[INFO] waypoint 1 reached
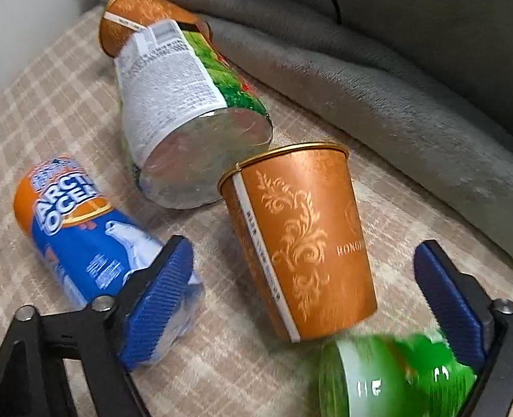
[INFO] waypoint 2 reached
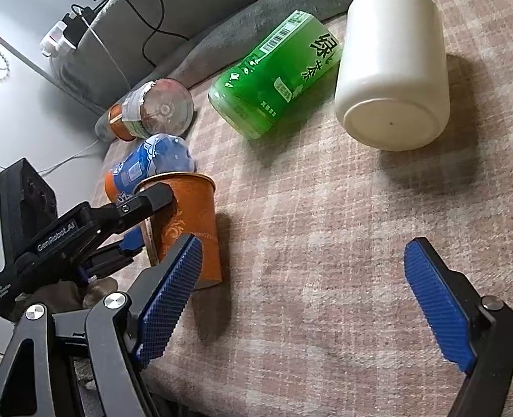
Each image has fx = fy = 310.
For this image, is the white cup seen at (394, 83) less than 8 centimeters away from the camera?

no

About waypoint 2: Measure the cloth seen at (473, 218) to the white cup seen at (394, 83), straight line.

8.7 centimeters

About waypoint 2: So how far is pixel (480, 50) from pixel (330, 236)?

18.1 centimeters

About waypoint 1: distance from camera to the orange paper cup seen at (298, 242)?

12.8 centimeters

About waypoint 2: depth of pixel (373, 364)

14.8 centimeters

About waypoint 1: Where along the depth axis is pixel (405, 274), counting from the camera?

17.4 centimeters

